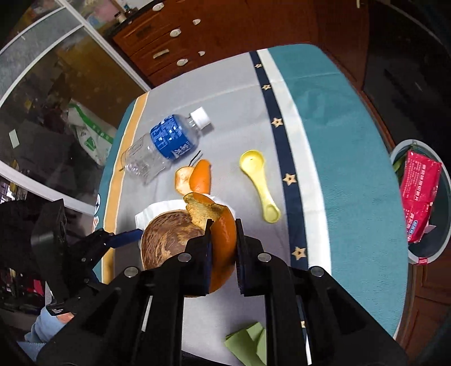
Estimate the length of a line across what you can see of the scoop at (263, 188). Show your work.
Actual size ~ 9.6 cm
Opposite edges: (246, 151), (278, 220)
Apparent size = sqrt((278 - 246)**2 + (220 - 151)**2) = 76 px
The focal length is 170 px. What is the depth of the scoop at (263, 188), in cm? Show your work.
Depth = focal length * actual size / apparent size = 170 * 9.6 / 76 = 21.5 cm
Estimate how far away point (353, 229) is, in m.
0.15
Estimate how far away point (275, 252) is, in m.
0.18
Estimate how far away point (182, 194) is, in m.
0.24
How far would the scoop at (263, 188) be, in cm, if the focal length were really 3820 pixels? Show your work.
Depth = focal length * actual size / apparent size = 3820 * 9.6 / 76 = 482.5 cm
